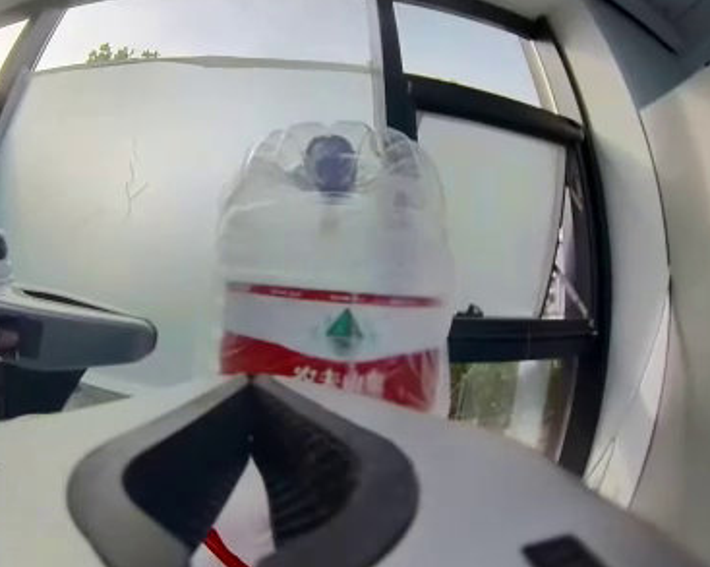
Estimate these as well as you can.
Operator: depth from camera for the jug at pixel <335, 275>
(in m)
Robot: 0.211 m from the camera.
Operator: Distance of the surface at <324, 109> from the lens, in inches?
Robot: Maybe 35.3 in.
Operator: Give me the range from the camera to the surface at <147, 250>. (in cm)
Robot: About 74.9 cm.
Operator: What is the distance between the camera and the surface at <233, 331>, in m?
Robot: 0.224 m, roughly.
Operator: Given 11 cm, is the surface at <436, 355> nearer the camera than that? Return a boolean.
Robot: False
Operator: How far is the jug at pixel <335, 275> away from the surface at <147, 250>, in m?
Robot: ~0.824 m
